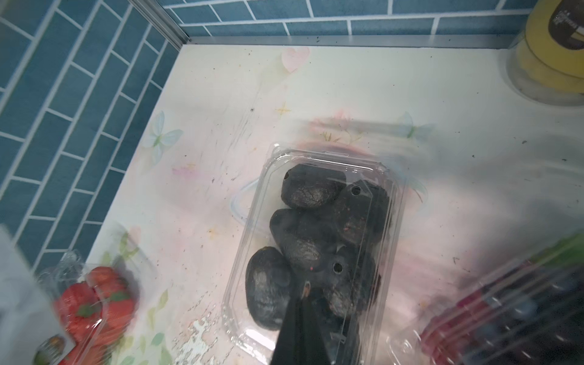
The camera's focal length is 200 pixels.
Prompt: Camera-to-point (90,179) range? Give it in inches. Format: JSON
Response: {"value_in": 17.8}

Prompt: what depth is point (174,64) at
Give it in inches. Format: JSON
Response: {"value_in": 21.2}

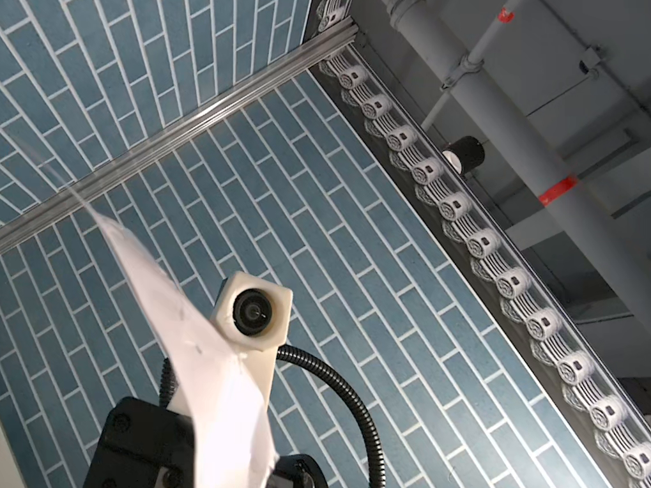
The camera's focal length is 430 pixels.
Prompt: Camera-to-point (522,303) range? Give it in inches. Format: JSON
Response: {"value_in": 35.5}

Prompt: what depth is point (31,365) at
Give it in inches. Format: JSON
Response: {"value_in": 26.5}

